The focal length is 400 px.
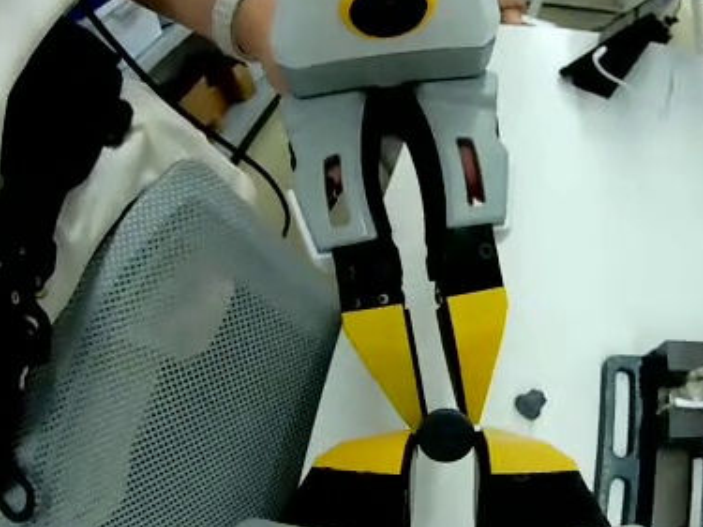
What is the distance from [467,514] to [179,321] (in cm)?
20.7

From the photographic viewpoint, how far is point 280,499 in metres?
0.260

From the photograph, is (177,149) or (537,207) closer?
(177,149)

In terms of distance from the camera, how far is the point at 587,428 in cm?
19.9

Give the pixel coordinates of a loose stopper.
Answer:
(531, 402)

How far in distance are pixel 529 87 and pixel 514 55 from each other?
0.085 metres

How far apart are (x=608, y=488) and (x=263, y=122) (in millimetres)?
1922

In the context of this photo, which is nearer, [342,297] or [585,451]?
[342,297]

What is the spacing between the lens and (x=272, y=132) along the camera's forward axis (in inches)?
71.25

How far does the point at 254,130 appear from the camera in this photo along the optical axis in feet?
5.644

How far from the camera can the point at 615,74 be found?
1.179ft

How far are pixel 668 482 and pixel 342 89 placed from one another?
257 millimetres

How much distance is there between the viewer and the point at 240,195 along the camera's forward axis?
25.1 cm

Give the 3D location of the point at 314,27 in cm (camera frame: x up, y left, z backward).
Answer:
(6.8, 1.4, -10.2)

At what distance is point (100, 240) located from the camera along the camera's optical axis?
193 millimetres

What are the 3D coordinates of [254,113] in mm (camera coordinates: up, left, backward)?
(673, 473, -1708)

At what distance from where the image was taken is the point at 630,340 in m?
0.218

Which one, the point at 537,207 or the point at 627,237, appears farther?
the point at 537,207
